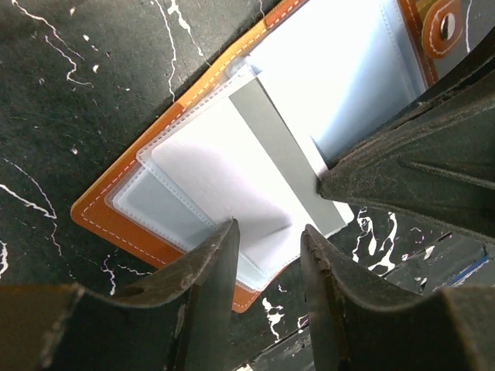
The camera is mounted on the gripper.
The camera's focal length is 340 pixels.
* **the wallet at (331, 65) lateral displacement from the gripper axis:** 3 centimetres right
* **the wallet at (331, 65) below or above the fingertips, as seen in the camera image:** above
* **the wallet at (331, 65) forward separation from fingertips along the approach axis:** 4 centimetres
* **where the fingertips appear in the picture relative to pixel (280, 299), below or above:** above
